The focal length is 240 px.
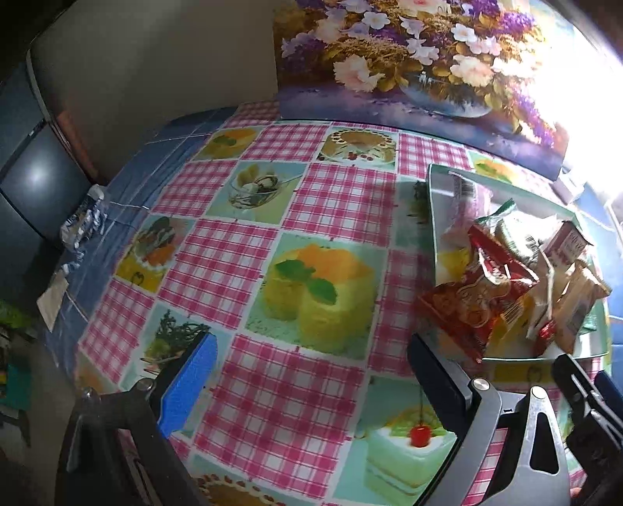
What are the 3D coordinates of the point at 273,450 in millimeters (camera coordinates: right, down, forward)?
(-31, 153, 155)

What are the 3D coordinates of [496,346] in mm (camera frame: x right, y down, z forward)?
(166, 70, 156)

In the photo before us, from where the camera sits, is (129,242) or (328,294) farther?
(129,242)

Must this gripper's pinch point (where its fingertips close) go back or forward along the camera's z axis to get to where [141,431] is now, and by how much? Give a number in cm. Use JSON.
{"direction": "back", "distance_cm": 8.9}

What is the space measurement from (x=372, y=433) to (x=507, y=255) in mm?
172

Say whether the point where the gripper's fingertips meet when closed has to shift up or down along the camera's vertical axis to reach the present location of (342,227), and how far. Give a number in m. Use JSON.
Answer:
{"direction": "up", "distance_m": 0.078}

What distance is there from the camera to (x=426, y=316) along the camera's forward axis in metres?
0.17

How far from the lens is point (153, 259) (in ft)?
0.91

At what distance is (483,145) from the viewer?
30.4 cm

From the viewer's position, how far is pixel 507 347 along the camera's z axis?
0.498 ft

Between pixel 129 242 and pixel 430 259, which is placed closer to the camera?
pixel 430 259

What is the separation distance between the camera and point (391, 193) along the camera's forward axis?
0.909ft

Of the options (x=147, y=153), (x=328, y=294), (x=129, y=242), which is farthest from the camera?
(x=147, y=153)

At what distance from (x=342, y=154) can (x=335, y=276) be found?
20.1 cm

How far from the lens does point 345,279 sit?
22.9cm

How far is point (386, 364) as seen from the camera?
18.4 cm

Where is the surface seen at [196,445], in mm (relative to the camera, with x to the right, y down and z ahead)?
(-106, 166, 158)

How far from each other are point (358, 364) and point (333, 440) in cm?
6.9

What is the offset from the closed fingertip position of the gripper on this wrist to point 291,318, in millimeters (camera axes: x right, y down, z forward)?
(-17, 13, 86)

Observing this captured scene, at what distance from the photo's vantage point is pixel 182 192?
13.29 inches

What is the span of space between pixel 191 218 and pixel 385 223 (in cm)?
25.7

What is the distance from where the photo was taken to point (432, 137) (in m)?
0.34

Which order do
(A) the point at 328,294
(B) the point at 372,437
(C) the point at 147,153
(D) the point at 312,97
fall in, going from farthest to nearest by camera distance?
(C) the point at 147,153 > (D) the point at 312,97 > (A) the point at 328,294 > (B) the point at 372,437

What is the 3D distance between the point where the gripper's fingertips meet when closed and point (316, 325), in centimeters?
8.2

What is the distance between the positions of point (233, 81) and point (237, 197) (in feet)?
1.36

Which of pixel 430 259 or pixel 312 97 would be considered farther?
pixel 312 97

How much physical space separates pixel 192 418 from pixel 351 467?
0.15 meters
